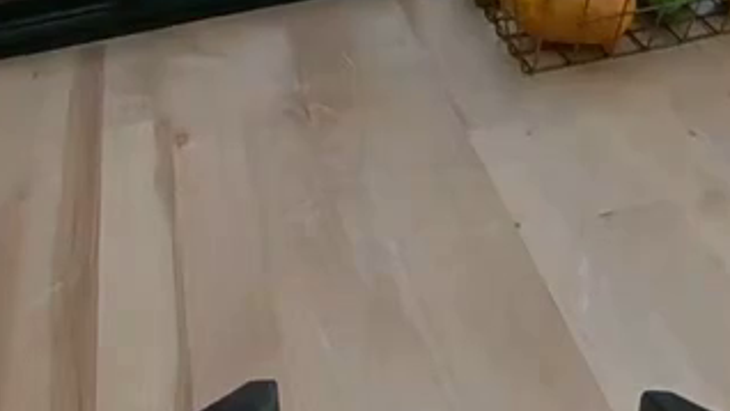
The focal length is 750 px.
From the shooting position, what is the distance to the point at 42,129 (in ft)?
1.760

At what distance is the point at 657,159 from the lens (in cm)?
44.8

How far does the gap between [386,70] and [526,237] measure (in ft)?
0.630

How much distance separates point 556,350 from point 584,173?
0.439 feet

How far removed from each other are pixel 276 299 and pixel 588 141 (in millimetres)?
219

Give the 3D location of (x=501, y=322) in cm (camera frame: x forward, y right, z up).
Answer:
(37.1, 6.9, -5.9)

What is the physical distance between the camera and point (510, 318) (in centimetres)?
37.1

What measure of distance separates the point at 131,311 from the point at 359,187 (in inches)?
5.91

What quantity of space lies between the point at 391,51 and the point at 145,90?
181 mm

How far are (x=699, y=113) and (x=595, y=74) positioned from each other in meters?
0.076

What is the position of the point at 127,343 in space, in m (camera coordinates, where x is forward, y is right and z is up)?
(0.386, -0.123, -0.072)

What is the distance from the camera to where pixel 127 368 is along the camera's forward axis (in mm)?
373

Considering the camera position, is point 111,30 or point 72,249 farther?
point 111,30

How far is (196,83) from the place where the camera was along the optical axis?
559mm

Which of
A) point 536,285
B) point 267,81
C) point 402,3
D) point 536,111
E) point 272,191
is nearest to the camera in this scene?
point 536,285

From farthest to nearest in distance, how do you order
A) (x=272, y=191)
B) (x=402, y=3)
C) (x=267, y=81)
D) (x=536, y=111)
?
(x=402, y=3)
(x=267, y=81)
(x=536, y=111)
(x=272, y=191)

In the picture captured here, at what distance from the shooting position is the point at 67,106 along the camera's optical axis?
553 mm

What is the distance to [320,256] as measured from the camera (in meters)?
0.418

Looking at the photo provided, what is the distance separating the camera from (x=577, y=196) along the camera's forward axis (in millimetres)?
432

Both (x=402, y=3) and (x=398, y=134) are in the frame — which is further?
(x=402, y=3)

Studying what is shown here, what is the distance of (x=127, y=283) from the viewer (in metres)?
0.417

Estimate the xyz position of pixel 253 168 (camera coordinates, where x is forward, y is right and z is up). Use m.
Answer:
(0.481, -0.070, 0.022)

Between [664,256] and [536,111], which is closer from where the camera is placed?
[664,256]
